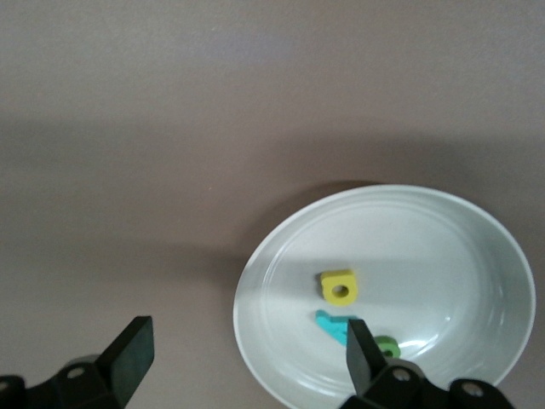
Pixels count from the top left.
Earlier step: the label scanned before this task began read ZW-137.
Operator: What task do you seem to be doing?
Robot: Handling small objects in a dish
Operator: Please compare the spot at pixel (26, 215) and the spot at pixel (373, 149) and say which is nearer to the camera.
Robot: That would be the spot at pixel (373, 149).
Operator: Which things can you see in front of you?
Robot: I can see a few small colourful pieces, a round white dish, a plain surface and two black gripper fingers.
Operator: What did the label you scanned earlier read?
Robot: The label read ZW-137.
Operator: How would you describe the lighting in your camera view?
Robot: The lighting is rather dim, with soft shadows on the surface.
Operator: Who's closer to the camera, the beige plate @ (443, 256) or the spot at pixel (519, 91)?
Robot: The spot at pixel (519, 91), it seems.
